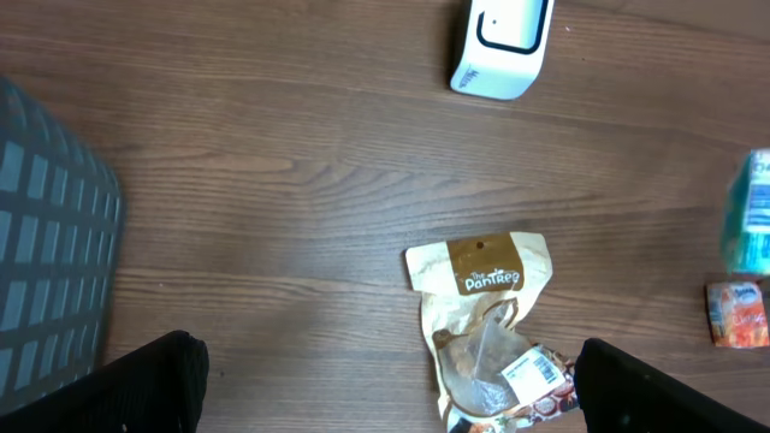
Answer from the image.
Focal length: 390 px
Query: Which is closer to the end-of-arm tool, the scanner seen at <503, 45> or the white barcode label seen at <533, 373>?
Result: white barcode label
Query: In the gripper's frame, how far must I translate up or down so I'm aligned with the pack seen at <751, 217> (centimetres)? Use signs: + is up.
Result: -4.0
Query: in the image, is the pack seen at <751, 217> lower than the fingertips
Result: no
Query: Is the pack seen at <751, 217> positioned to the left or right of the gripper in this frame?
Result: right
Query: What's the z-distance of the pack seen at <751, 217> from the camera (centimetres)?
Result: 25.7
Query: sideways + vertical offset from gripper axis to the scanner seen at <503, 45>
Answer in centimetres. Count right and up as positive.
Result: 12.2, 5.6
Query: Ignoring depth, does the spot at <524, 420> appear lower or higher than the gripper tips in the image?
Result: lower
